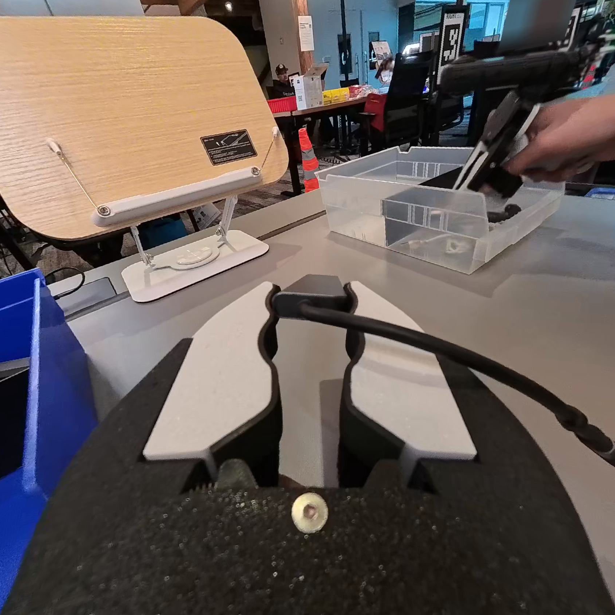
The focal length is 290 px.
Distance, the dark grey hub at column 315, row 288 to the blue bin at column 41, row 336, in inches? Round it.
Roughly 8 inches.
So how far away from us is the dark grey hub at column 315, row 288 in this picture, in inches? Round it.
Roughly 5 inches.
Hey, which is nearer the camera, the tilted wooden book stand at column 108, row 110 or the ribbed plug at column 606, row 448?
The ribbed plug.
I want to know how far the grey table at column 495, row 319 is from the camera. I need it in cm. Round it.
Roughly 29 centimetres.
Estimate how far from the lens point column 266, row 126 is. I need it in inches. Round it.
Roughly 17 inches.
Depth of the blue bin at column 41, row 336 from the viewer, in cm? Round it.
Roughly 20 centimetres.
